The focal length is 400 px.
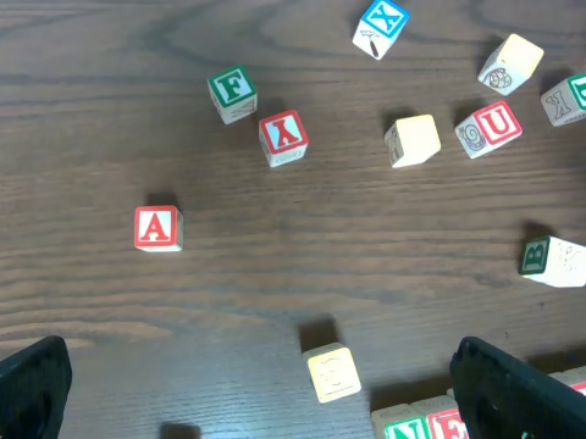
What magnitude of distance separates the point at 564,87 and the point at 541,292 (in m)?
0.166

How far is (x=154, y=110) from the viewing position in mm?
331

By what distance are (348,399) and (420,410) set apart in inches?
1.98

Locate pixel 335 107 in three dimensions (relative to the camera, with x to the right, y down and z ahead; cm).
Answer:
(3.6, -9.6, 34.7)

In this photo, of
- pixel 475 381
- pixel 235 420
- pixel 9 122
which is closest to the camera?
pixel 475 381

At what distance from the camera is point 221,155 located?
32.9 centimetres

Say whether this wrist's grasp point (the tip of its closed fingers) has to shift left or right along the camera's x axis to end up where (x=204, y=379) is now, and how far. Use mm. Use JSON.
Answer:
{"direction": "left", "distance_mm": 57}

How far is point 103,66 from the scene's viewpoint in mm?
334

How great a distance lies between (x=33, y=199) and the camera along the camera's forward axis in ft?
1.004

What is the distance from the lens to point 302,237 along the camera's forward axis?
322 mm

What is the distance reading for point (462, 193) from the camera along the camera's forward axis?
34.2cm

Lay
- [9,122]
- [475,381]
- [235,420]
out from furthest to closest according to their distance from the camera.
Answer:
1. [9,122]
2. [235,420]
3. [475,381]

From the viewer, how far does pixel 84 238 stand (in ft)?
0.998

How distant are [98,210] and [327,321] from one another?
20.4 cm

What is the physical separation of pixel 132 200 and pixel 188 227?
0.170 ft

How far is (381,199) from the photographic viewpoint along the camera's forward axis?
334 millimetres

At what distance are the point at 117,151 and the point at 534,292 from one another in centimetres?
35.7

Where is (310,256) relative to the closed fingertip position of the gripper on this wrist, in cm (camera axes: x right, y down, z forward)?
(2.3, -0.4, 22.5)

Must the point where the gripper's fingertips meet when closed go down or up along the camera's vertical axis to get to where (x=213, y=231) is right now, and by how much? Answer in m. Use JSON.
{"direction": "up", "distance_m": 0.025}

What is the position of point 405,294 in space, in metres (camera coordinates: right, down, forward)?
(0.088, 0.059, 0.321)

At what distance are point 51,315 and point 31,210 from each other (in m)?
0.087

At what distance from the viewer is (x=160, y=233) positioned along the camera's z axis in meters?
0.280

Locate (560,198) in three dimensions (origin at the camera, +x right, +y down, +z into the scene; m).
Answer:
(0.223, -0.018, 0.349)

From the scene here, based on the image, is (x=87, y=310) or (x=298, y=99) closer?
(x=87, y=310)

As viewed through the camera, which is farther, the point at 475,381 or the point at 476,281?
the point at 476,281

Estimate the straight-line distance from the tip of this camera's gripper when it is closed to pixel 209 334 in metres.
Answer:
0.219

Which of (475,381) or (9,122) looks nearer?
(475,381)
